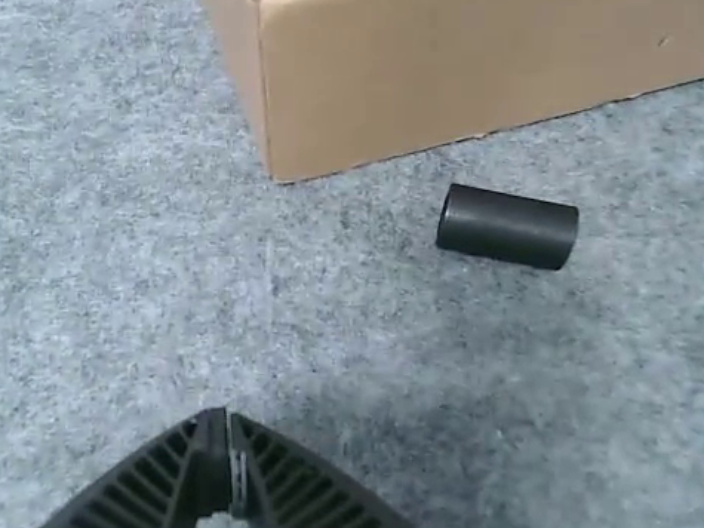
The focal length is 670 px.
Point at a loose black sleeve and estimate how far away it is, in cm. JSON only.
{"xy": [506, 226], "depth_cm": 17.9}
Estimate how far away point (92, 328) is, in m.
0.189
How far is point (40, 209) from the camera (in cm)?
20.7
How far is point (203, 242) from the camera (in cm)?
20.0
